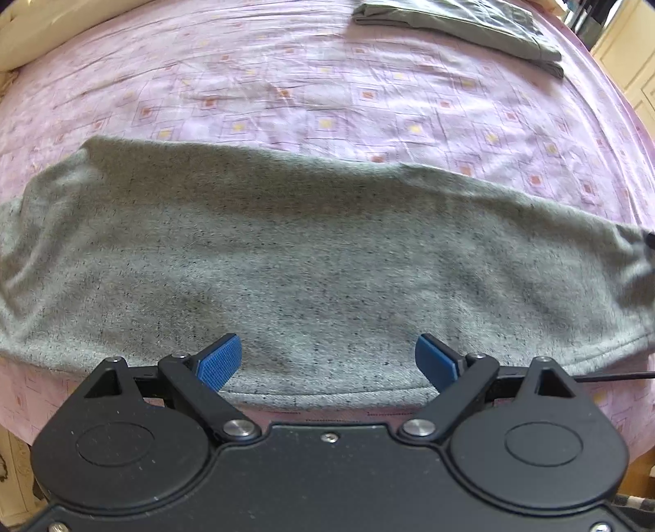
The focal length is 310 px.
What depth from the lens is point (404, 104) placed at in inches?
10.17

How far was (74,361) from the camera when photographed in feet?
0.612

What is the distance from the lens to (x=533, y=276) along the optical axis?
204 mm

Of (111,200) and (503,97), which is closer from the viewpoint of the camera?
(111,200)

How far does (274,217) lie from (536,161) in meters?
0.258

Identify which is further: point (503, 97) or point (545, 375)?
point (503, 97)

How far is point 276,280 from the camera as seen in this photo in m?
0.206

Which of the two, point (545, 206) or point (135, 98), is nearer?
point (545, 206)

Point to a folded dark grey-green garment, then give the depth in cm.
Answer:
(470, 29), 28.2 cm

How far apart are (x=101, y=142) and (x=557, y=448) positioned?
368 mm

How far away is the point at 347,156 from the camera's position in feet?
0.773

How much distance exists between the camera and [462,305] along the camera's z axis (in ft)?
0.654

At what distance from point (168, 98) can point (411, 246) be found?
30.0cm

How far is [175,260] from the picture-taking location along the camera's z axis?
211 millimetres

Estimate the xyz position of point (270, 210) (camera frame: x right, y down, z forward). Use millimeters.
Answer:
(-44, -43, 220)

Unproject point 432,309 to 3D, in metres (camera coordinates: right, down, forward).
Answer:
(0.069, 0.027, 0.199)

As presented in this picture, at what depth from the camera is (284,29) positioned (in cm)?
30.1

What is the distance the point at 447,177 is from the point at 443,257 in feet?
0.208

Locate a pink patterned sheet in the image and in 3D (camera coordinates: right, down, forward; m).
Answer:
[286,90], at (-0.044, -0.176, 0.263)
